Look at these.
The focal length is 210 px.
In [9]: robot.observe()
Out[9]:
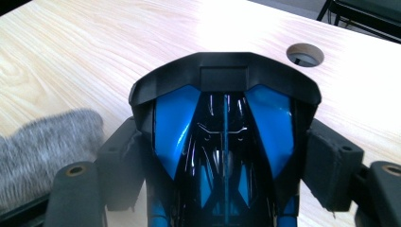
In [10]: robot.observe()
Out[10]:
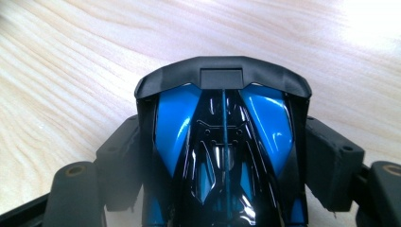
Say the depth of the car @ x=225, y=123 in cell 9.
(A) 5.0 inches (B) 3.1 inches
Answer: (B) 3.1 inches
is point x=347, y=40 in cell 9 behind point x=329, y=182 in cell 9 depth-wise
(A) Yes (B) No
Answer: (A) Yes
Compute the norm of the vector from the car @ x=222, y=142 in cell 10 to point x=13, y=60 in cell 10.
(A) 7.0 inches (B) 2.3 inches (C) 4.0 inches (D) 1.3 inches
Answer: (A) 7.0 inches
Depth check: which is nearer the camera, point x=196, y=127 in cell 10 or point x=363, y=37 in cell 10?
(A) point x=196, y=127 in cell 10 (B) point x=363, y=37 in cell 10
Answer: (A) point x=196, y=127 in cell 10
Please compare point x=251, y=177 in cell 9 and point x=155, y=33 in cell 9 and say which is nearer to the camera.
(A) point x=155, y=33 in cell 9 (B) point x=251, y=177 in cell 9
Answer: (B) point x=251, y=177 in cell 9
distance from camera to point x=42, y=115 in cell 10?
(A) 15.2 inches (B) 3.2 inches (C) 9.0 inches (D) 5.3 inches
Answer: (D) 5.3 inches
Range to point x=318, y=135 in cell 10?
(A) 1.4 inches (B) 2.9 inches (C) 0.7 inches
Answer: (B) 2.9 inches
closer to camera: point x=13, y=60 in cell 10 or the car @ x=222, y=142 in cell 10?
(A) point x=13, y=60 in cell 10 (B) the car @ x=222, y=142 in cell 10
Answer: (B) the car @ x=222, y=142 in cell 10
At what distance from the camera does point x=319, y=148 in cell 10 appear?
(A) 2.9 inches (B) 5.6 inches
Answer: (A) 2.9 inches
